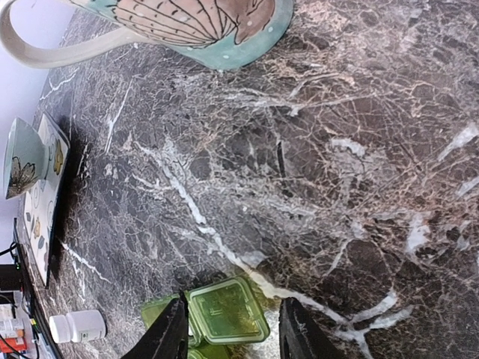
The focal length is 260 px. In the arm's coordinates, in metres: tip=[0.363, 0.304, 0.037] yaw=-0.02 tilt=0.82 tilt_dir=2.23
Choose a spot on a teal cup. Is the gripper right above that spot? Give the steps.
Teal cup: pixel (18, 157)
Spot straight below the gripper: (235, 309)
Offset right in the image ≈ -0.300 m
Offset up in the image ≈ 0.105 m
Image right, in the arm's axes = (cos(yaw), sin(yaw)) = (cos(-0.02), sin(-0.02)) = (1.000, -0.020)
Image up, in the arm's axes = (-sin(yaw), cos(yaw)) = (0.020, 1.000)
Move = offset right × image right + offset up × image up = -0.300 × (1.000, -0.020) + 0.105 × (0.020, 1.000) = (-0.298, 0.111) m
Goal = tip + move = (0.363, 0.304) + (-0.298, 0.111) = (0.065, 0.415) m
Length of the move = √((-0.298)² + 0.111²) = 0.318 m
Lined up (within 0.02 m)? 0.318 ≥ 0.02, so no
